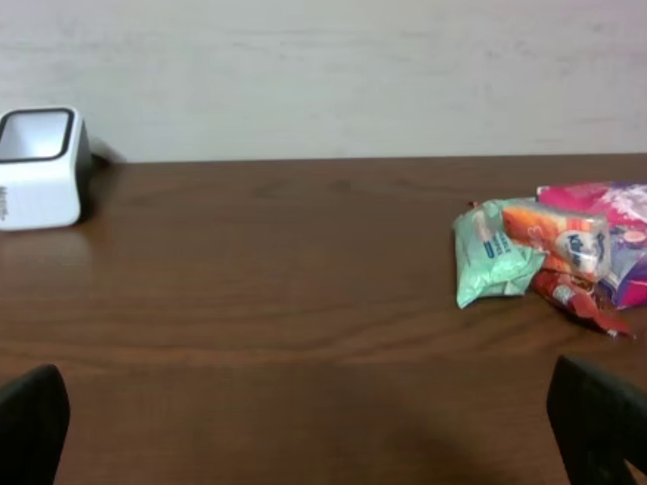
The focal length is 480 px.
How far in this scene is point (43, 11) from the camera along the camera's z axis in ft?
1.562

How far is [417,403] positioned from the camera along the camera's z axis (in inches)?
11.90

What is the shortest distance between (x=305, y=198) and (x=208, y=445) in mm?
310

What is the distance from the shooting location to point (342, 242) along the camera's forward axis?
454 mm

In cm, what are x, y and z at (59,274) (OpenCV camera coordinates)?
(-22.5, 2.8, 39.5)

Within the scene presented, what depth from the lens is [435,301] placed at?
385 millimetres

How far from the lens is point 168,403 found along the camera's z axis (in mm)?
293

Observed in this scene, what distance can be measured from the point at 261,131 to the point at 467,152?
27.3cm

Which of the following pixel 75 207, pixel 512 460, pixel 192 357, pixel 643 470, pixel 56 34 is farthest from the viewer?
pixel 56 34

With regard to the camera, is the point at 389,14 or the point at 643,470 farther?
the point at 389,14

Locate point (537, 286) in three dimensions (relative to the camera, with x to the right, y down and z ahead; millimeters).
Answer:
(170, 35, 391)

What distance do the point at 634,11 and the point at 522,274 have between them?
408mm

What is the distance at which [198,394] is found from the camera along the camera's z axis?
11.79 inches

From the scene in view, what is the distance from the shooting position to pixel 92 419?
280mm

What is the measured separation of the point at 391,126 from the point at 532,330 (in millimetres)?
329

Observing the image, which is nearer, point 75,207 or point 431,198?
point 75,207

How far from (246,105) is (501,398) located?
1.373 ft

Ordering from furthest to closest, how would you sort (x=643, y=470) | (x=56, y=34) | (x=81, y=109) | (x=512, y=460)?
(x=81, y=109) > (x=56, y=34) > (x=512, y=460) > (x=643, y=470)

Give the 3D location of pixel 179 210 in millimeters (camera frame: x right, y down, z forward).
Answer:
(-153, -34, 497)

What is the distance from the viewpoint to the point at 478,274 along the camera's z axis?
1.245 ft

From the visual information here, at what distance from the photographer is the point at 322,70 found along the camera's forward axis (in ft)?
1.811

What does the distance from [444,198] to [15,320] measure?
42.6 centimetres

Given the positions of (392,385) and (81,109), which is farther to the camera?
(81,109)
